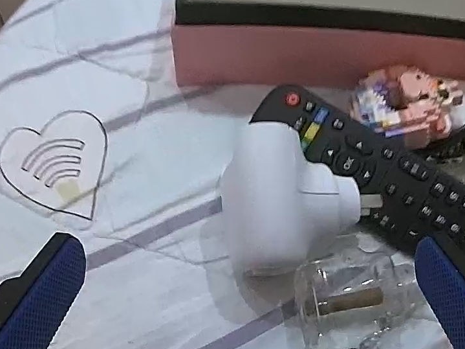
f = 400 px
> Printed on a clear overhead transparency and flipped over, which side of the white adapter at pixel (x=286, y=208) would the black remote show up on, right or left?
left
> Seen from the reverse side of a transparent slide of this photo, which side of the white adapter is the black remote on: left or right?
left
